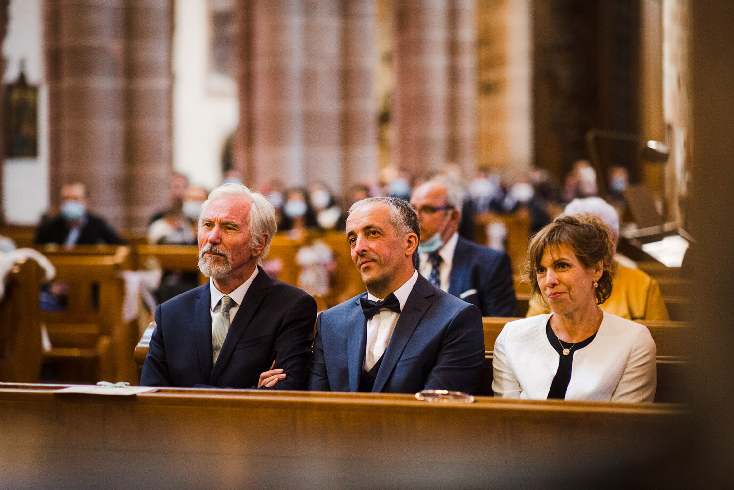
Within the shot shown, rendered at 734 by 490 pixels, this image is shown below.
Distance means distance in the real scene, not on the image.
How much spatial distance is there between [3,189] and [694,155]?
73.7 ft

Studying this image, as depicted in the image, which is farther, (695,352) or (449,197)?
(449,197)

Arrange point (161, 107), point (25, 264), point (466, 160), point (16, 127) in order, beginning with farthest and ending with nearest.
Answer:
point (466, 160) > point (16, 127) > point (161, 107) > point (25, 264)

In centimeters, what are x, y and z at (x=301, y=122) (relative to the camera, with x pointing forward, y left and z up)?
(2620, 111, 206)

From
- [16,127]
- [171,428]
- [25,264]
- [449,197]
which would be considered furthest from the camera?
[16,127]

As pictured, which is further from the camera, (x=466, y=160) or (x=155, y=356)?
(x=466, y=160)

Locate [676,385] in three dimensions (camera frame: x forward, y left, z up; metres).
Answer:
(2.47, -0.49, -0.22)

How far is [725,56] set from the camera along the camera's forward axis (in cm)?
208

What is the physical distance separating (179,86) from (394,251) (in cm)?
4179

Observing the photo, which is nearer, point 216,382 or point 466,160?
point 216,382

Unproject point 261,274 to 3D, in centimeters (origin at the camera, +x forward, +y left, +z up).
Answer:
(606, 41, -11)

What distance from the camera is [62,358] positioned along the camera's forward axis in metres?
13.1

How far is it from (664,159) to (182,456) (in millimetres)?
4692

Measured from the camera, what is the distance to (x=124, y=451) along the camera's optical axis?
146 inches

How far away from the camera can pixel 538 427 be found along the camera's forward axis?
137 inches

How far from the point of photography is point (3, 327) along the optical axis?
10.9 meters

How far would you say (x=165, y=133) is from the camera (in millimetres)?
22359

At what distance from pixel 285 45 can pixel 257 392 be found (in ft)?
71.6

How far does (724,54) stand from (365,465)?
170cm

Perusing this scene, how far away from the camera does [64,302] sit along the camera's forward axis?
1502 cm

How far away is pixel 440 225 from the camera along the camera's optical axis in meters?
8.76

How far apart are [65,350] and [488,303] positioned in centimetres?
575

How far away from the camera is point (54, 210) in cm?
2147
